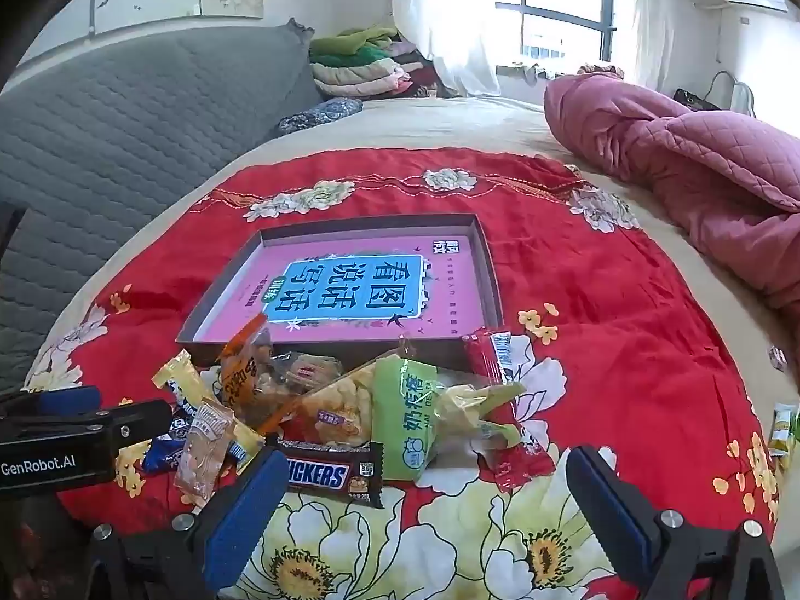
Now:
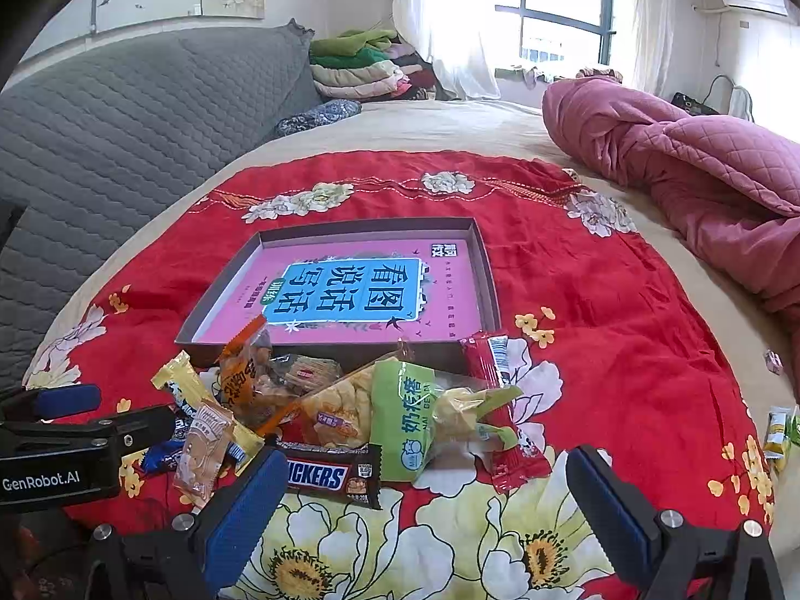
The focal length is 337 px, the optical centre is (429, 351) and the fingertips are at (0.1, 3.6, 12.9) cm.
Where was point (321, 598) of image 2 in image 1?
[322, 598]
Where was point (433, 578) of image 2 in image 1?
[436, 578]
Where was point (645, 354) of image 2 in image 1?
[648, 350]
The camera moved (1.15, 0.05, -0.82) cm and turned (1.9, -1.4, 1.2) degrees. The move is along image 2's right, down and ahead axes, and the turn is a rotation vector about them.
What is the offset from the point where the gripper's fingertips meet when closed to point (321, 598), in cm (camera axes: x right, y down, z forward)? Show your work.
In image 1: (322, 598)
Lens distortion: too large to triangulate
Depth by eye ~ 15.5 cm
Right of the camera ~ -6.5 cm
Down from the camera ~ 14.9 cm
From the fingertips = (right, down, depth) - fingertips = (-6.5, 14.9, 15.5) - (0.1, 3.6, 12.9) = (-6.6, 11.3, 2.6) cm
Between the fingers? no
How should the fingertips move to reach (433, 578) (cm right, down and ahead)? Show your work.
In image 1: (436, 578)
Lens distortion: too large to triangulate
Depth by eye ~ 16.2 cm
Right of the camera ~ 0.3 cm
Down from the camera ~ 13.1 cm
From the fingertips = (right, down, depth) - fingertips = (0.3, 13.1, 16.2) - (0.1, 3.6, 12.9) = (0.2, 9.5, 3.3) cm
Between the fingers? no
